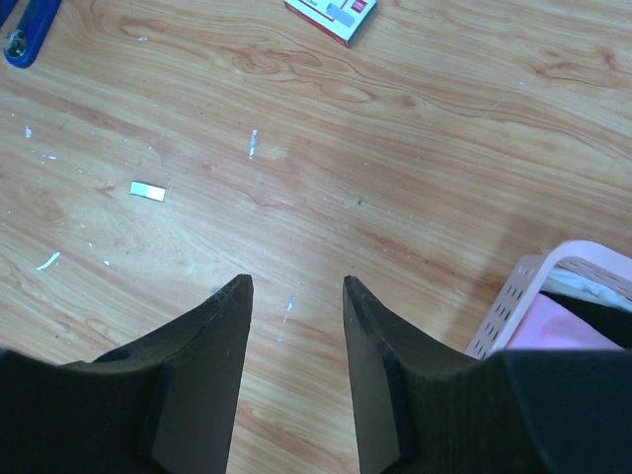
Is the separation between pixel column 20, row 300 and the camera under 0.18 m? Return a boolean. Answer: false
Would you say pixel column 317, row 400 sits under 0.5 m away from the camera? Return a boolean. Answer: true
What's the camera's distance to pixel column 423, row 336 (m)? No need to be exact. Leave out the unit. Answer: 0.09
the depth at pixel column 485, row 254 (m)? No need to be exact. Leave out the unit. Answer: 0.29
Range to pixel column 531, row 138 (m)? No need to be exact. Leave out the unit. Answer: 0.29
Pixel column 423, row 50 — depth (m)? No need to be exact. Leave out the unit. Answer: 0.31
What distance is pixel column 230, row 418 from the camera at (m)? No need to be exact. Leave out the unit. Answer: 0.11
